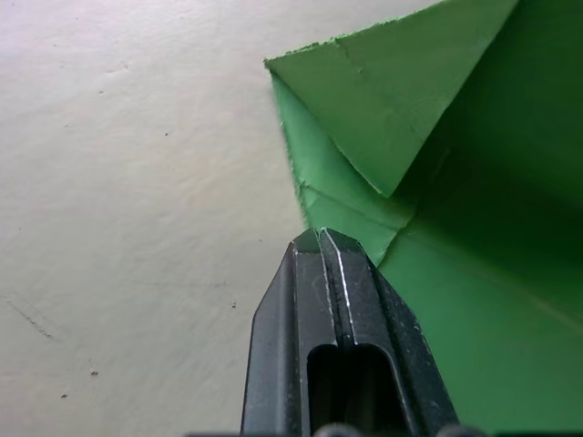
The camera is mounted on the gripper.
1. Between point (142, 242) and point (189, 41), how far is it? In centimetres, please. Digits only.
9.6
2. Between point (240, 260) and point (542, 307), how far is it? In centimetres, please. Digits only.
8.6
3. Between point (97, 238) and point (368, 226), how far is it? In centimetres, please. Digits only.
7.9
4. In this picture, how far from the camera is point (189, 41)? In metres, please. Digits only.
0.152
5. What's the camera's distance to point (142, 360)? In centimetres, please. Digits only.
8.7
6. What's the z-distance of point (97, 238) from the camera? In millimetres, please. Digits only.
102
